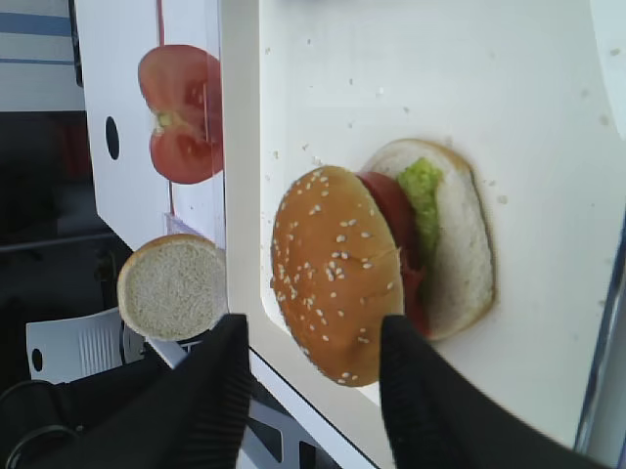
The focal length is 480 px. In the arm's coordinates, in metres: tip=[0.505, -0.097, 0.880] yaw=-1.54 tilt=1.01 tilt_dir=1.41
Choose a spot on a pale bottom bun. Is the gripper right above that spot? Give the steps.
Pale bottom bun: at (469, 245)
Spot straight below the gripper: (553, 279)
Offset right in the image ~ -0.028 m
Offset up in the image ~ 0.008 m
Image right, in the arm's axes = (cos(yaw), sin(yaw)) = (cos(-1.54), sin(-1.54)) = (0.031, -1.000)
Image up, in the arm's axes = (-sin(yaw), cos(yaw)) = (1.000, 0.031)
Move = offset right * image right + offset up * image up = -0.028 * (0.031, -1.000) + 0.008 * (1.000, 0.031) = (0.007, 0.028) m
Target = tip + move = (0.505, -0.097) + (0.007, 0.028) = (0.512, -0.069) m
Length of the move = sqrt(0.007**2 + 0.028**2) = 0.029 m
Lined up (within 0.02 m)? 0.029 >= 0.02, so no
